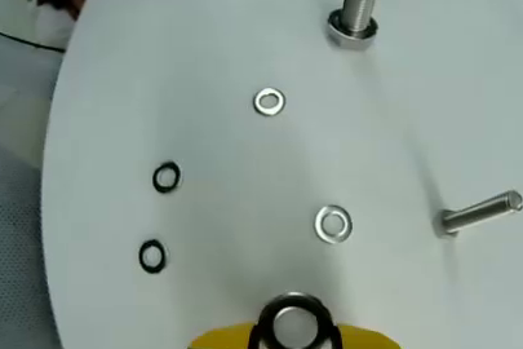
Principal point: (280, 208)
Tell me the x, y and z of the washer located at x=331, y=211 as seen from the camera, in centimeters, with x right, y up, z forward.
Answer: (2.4, -0.1, 13.9)
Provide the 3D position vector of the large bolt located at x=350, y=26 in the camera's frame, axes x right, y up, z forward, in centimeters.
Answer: (4.4, 11.9, 14.7)
